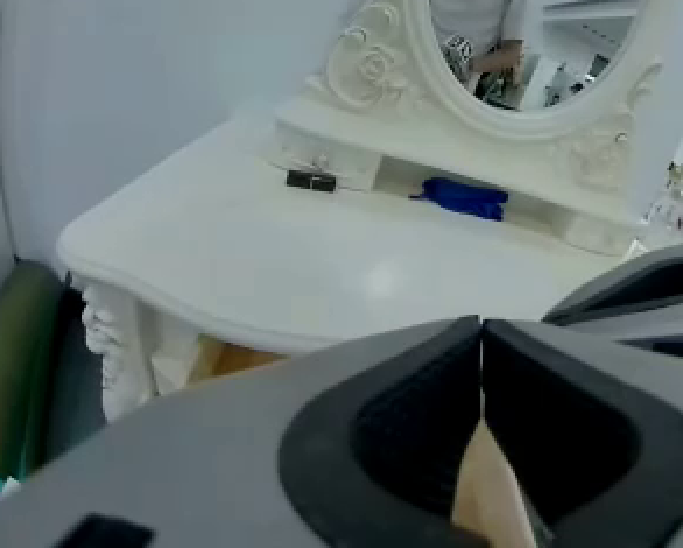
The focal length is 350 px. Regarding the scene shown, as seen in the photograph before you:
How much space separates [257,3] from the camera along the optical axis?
0.54 m

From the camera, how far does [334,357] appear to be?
92mm

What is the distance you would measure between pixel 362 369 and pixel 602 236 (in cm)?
69.4

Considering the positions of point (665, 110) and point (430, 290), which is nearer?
point (430, 290)

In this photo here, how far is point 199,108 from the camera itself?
0.68 metres

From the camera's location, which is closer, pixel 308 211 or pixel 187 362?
pixel 187 362

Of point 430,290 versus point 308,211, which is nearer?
point 430,290

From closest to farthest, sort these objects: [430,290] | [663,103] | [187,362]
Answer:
1. [187,362]
2. [430,290]
3. [663,103]

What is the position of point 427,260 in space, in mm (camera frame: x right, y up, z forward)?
(113, 16, 473)

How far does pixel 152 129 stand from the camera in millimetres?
728

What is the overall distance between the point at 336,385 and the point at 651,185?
911 mm

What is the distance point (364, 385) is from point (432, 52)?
599 mm

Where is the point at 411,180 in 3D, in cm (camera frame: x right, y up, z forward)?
(12.5, 17.0, 64.0)

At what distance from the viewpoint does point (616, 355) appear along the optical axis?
2.70 inches

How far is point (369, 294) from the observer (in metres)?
0.40

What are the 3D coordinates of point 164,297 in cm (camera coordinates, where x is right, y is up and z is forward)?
(-16.1, -2.7, 34.3)

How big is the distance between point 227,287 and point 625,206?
0.77m

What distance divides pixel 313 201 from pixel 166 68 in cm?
44.7

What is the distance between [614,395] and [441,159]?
0.54 m

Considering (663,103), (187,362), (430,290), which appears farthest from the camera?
(663,103)

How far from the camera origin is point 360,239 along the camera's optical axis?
480mm

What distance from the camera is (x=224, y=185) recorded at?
1.641 ft

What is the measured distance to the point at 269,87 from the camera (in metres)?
0.64
